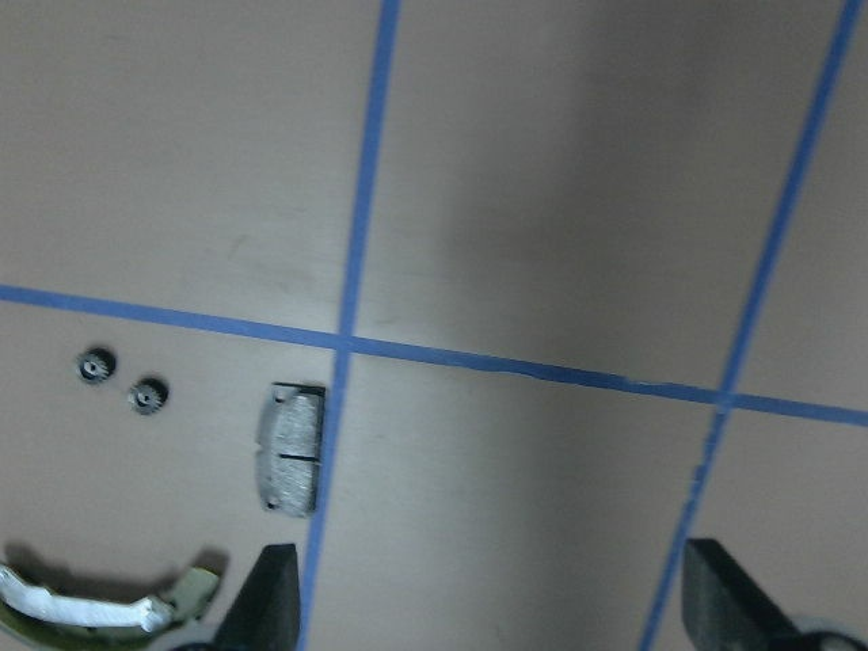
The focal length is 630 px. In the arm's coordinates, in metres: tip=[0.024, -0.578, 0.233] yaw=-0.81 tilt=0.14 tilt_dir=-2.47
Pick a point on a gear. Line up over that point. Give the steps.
Gear: pixel (149, 393)
Where the gripper would land: (462, 329)
Offset right in the image ≈ -0.198 m
Offset up in the image ≈ -0.040 m
Image right, in the arm's axes = (cos(yaw), sin(yaw)) = (cos(-0.81), sin(-0.81)) = (0.689, -0.724)
Image up, in the arm's axes = (-sin(yaw), cos(yaw)) = (0.724, 0.689)
Move = offset right * image right + offset up * image up = -0.198 * (0.689, -0.724) + (-0.040) * (0.724, 0.689) = (-0.165, 0.116) m
Target = tip + move = (0.024, -0.578) + (-0.165, 0.116) = (-0.141, -0.462) m
Length of the move = sqrt((-0.165)^2 + 0.116^2) = 0.202 m
Lined up before the move (within 0.02 m)? 0.202 >= 0.02, so no
